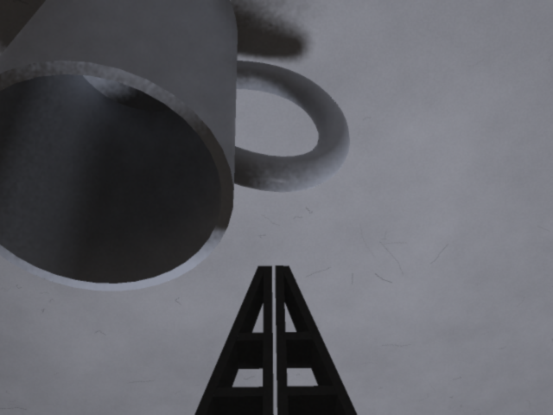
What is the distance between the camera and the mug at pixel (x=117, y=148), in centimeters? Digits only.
20.8
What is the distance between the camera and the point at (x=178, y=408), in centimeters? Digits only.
37.2
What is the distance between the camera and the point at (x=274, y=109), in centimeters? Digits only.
24.0
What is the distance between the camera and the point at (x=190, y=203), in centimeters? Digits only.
17.4
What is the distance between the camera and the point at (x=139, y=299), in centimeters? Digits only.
30.8
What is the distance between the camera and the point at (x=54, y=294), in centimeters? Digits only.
30.2
